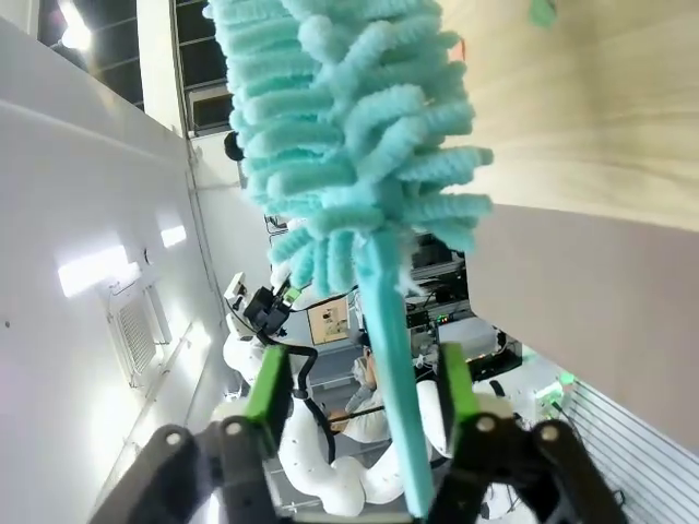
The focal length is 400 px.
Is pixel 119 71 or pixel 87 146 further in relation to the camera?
pixel 119 71

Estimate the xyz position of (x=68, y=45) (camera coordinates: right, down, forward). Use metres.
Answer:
(-3.034, -2.429, 2.978)

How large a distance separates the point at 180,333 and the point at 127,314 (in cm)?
125.7

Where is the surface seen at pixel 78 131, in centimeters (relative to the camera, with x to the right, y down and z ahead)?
(-205.1, -104.8, 236.8)

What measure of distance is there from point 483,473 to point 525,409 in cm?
100.3

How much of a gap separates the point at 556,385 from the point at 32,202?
8.437ft

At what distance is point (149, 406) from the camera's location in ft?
8.602

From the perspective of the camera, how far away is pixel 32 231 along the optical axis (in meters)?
1.672

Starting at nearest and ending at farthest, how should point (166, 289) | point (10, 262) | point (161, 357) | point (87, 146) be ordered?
point (10, 262)
point (87, 146)
point (161, 357)
point (166, 289)

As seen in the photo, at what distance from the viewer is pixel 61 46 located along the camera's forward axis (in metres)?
2.921

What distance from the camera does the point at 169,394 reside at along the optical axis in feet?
10.301

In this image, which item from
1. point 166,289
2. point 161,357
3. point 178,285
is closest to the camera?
point 161,357

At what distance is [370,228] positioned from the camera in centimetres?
10.1

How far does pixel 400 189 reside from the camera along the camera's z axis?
0.101 m

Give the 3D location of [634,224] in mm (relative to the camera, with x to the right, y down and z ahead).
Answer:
(422, -67, 475)

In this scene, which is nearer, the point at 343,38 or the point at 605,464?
the point at 343,38

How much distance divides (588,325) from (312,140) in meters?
0.700

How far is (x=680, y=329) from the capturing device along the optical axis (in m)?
0.409

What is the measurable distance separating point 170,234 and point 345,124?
4835 millimetres

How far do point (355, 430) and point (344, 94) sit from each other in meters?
3.113

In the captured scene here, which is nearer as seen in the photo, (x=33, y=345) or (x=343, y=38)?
(x=343, y=38)

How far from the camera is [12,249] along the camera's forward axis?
1.473 metres

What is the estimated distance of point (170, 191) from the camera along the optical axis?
470.0 cm
